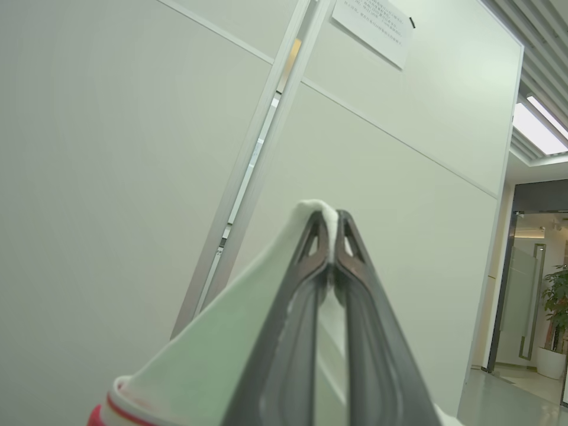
Could you estimate how far the spot at (503, 111) is from the camera? Approx. 112.8 centimetres.
Which of the spot at (548, 235) and the spot at (78, 220) is at the greater distance from the camera? The spot at (548, 235).
The spot at (37, 376) is less than 30 centimetres from camera, true? Write 1 for yes and 0 for no. 0
